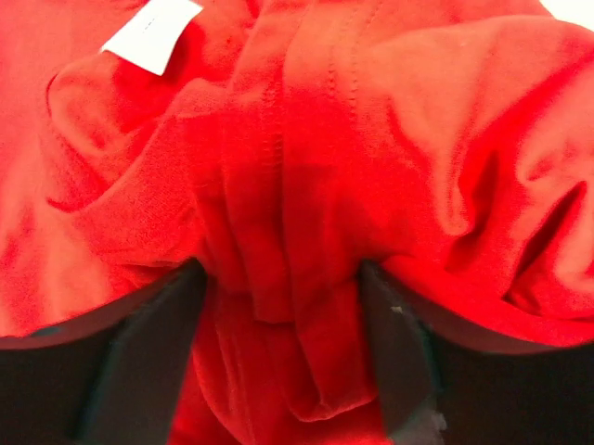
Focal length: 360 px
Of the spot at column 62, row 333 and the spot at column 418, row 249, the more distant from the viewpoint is the spot at column 418, row 249.
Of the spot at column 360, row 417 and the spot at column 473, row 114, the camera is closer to the spot at column 473, row 114.
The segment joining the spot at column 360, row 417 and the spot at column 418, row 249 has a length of 6.4 cm.
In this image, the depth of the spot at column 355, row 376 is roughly 12.0 cm.
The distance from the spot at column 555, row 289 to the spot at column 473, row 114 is 6.0 cm.
